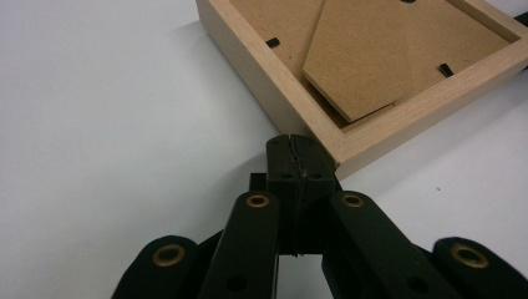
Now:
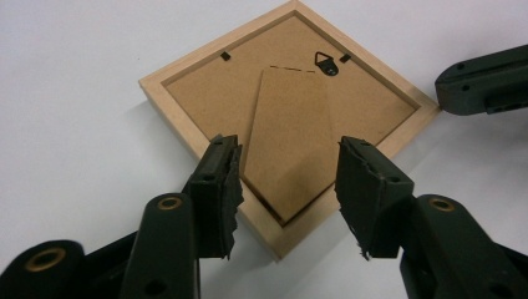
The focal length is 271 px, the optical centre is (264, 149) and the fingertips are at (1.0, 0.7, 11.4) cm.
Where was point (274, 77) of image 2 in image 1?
out of view
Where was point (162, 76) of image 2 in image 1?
out of view
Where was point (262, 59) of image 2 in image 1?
out of view
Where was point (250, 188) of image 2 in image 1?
[309, 84]
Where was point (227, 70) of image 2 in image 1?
out of view
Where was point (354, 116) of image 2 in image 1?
[434, 42]
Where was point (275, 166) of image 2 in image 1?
[341, 67]
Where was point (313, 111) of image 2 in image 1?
[386, 26]
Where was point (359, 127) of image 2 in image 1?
[439, 53]
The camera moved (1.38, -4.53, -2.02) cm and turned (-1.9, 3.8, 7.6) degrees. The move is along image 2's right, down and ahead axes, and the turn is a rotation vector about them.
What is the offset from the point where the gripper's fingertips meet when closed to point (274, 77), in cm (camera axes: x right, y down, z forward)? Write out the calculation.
In image 1: out of view, so can't triangulate
Estimated depth ≈ 15.4 cm
Right of the camera = (x - centre x) * depth / focal length = (274 - 264) * 15.4 / 271 = 0.6 cm
Down from the camera = (y - centre y) * depth / focal length = (77 - 149) * 15.4 / 271 = -4.1 cm
From the fingertips = (right, down, depth) - fingertips = (0.6, -4.1, 15.4) - (1.0, 0.7, 11.4) = (-0.4, -4.8, 4.0) cm
Between the fingers? no
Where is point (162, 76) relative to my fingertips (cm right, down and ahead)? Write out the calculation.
In image 1: out of view, so can't triangulate
Estimated depth ≈ 15.3 cm
Right of the camera = (x - centre x) * depth / focal length = (162 - 264) * 15.3 / 271 = -5.8 cm
Down from the camera = (y - centre y) * depth / focal length = (76 - 149) * 15.3 / 271 = -4.1 cm
From the fingertips = (right, down, depth) - fingertips = (-5.8, -4.1, 15.3) - (1.0, 0.7, 11.4) = (-6.8, -4.8, 3.9) cm
Between the fingers? no
